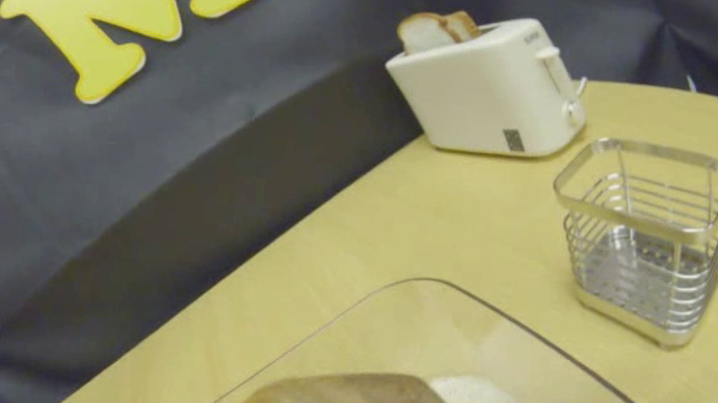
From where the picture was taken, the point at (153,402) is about 0.361 m away.
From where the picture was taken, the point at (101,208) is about 0.493 m away.
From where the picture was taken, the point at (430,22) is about 0.471 m away.
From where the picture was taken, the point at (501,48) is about 0.390 m away.
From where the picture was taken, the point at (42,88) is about 0.429 m away.
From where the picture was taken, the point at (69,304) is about 0.508 m away.
